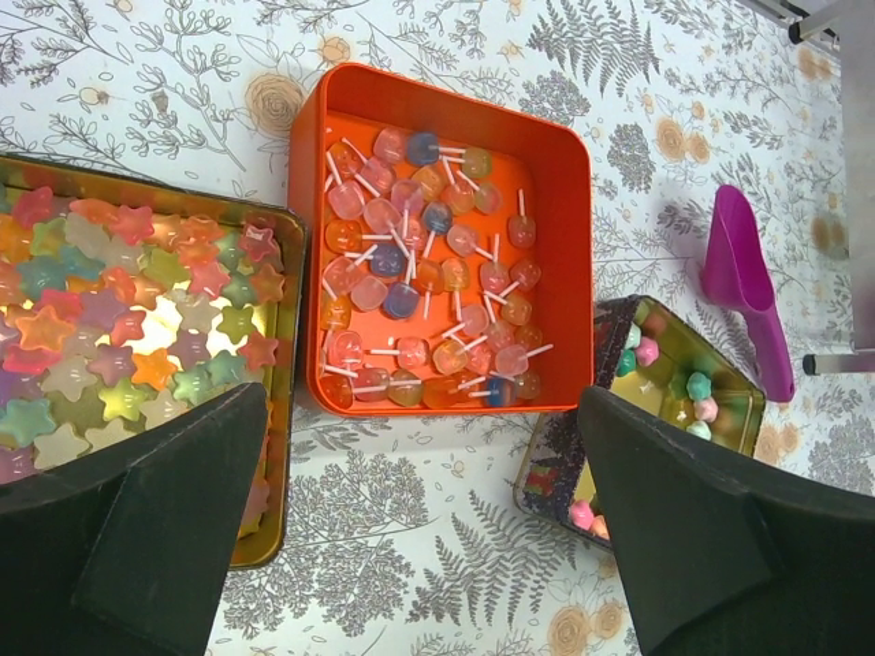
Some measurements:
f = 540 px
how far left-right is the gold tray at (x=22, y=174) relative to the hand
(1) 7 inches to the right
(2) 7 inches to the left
2
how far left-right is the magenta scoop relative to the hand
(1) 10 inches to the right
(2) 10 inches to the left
1
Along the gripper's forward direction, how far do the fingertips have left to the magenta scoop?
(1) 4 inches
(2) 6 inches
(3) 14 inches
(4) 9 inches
4
